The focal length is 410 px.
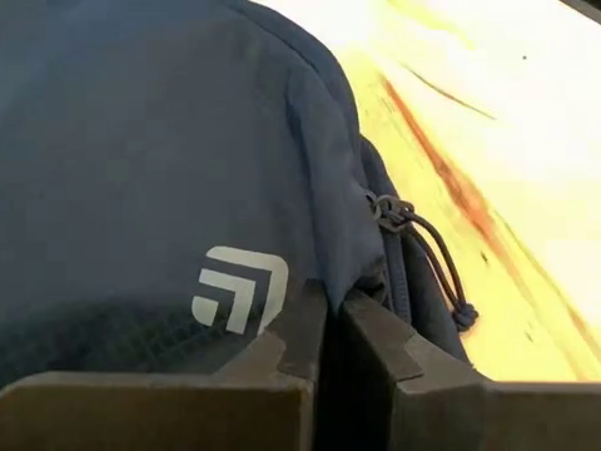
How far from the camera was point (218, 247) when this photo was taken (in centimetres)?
12.5

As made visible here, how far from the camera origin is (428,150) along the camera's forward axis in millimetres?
201

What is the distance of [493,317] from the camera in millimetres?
150

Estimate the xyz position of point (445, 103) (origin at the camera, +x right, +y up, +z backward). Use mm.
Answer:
(76, 65, -216)

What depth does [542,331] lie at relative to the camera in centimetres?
14.3

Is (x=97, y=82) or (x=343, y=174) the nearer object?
(x=343, y=174)

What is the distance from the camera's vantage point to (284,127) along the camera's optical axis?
0.459 ft

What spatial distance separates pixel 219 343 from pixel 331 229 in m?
0.044

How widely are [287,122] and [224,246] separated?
0.160ft

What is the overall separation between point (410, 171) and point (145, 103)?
0.402ft

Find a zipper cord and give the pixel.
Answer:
(430, 248)

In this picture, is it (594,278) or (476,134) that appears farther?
(476,134)

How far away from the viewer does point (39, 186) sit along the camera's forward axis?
0.487ft

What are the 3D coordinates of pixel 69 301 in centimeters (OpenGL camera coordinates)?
(-7.2, -2.4, -12.4)

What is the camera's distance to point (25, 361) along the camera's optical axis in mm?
119

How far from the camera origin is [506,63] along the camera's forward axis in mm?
220
